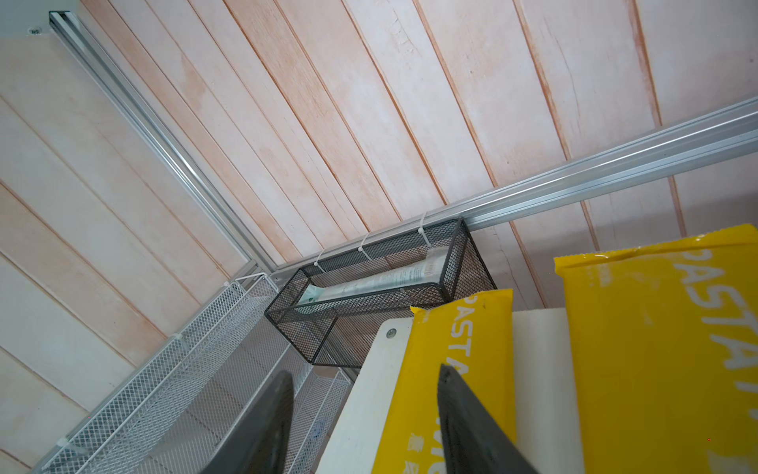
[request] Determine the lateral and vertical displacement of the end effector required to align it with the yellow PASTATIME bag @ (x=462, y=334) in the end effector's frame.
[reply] 7.3 centimetres to the right, 6.6 centimetres down
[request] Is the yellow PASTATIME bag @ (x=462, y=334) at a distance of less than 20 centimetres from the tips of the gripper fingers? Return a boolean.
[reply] true
